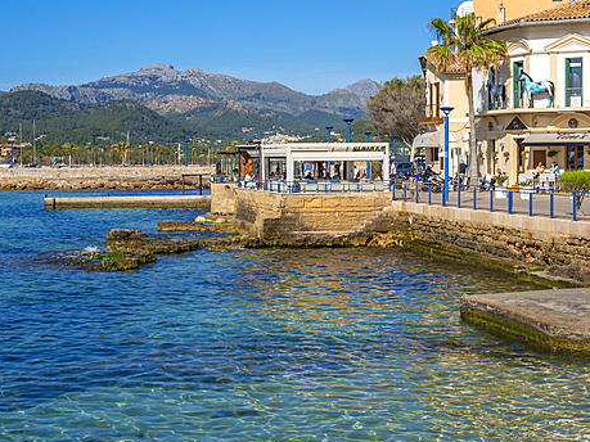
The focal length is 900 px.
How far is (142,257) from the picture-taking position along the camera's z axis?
36474 millimetres

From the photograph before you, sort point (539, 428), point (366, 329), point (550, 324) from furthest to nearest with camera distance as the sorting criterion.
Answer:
point (366, 329) > point (550, 324) > point (539, 428)

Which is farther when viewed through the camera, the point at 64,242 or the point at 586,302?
the point at 64,242

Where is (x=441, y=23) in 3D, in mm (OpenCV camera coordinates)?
(7726, -10431, 47071)

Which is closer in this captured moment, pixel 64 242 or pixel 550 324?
pixel 550 324

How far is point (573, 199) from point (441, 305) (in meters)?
7.16

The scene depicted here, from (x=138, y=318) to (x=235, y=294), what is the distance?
434cm

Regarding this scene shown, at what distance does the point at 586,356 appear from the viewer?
1603cm

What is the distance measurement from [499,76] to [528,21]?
3981 millimetres

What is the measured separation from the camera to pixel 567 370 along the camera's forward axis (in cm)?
1532

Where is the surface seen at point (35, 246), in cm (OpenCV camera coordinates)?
(-1249, 120, 4607)

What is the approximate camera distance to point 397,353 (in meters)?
17.8

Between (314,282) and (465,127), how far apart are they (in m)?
31.8

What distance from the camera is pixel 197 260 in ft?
122

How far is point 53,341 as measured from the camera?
20836 mm

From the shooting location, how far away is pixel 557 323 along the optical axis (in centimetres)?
1706

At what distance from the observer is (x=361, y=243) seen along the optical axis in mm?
40594

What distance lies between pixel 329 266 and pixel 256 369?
17.0m

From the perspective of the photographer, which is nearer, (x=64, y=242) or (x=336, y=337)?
(x=336, y=337)

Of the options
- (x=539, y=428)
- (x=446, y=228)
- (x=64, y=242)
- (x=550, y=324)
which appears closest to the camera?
(x=539, y=428)

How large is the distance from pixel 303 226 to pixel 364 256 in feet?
20.1

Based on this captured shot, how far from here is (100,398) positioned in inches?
601

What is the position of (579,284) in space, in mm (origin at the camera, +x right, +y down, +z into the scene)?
(7690, 1735, 23822)
